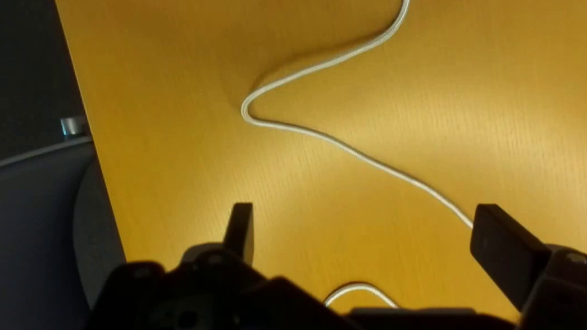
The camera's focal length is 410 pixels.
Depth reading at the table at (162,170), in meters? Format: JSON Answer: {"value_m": 0.475}
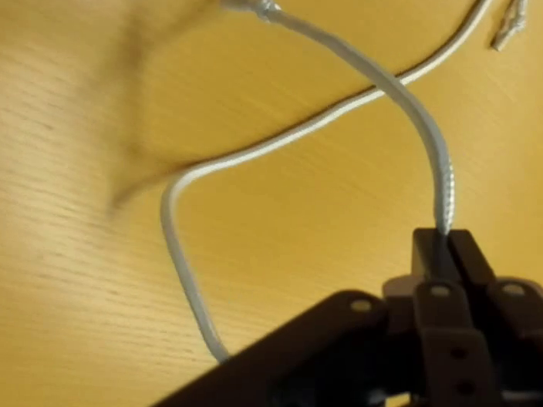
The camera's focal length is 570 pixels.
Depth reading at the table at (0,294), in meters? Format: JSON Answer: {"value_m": 0.288}
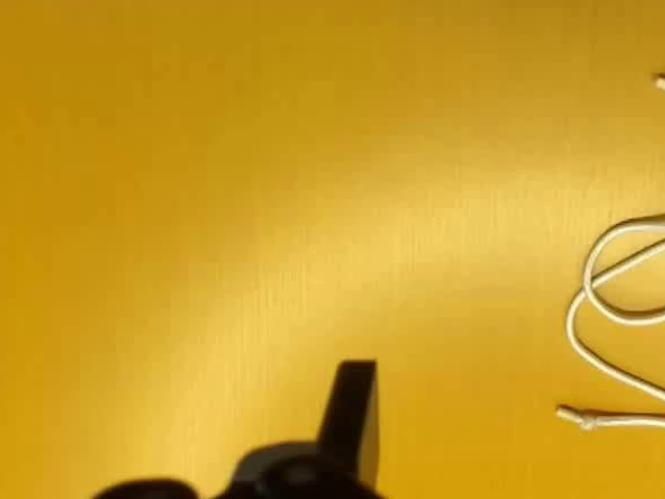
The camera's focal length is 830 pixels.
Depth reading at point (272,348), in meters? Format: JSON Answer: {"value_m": 0.659}
